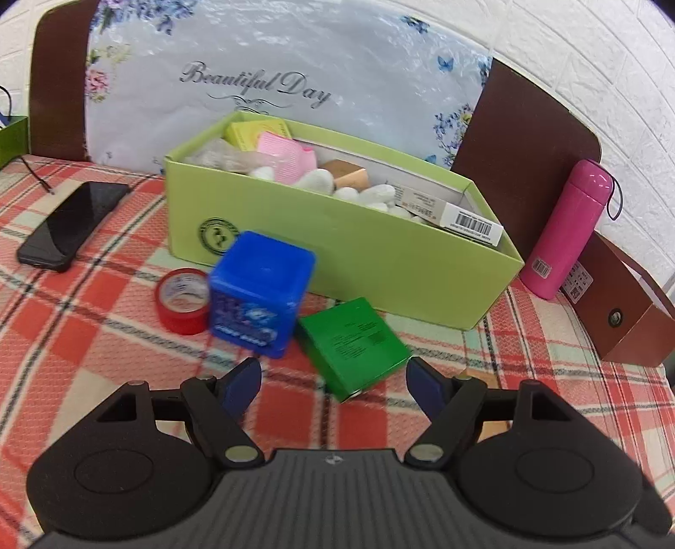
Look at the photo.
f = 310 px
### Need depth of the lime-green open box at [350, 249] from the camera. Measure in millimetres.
218 millimetres

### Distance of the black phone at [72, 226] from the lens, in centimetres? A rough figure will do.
22 centimetres

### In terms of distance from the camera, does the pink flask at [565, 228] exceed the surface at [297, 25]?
Yes

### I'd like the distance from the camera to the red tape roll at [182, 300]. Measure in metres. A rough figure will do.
0.19 metres

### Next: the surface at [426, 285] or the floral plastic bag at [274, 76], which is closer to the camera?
The surface at [426, 285]

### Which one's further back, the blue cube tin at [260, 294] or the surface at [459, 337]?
The surface at [459, 337]

